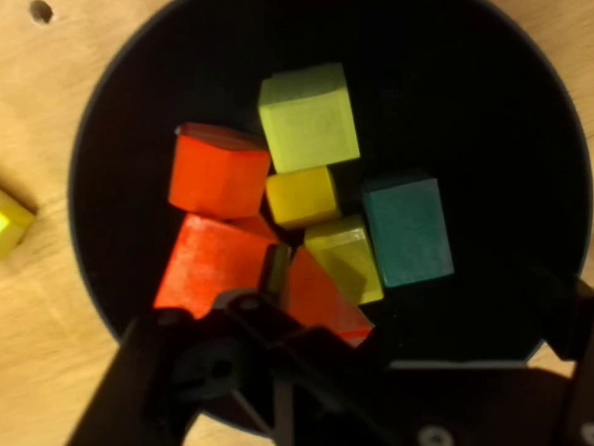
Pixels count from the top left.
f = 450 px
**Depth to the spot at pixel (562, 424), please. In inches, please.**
About 2.7 in from the camera.

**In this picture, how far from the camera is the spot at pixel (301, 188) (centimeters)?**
That's 18.7 cm.

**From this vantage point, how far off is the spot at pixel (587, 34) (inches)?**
About 7.1 in from the camera.

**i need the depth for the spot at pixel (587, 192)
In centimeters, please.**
Maybe 13.7 cm.

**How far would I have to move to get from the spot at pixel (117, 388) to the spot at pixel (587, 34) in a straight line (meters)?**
Just about 0.209 m.

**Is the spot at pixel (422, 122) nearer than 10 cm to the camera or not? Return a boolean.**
false

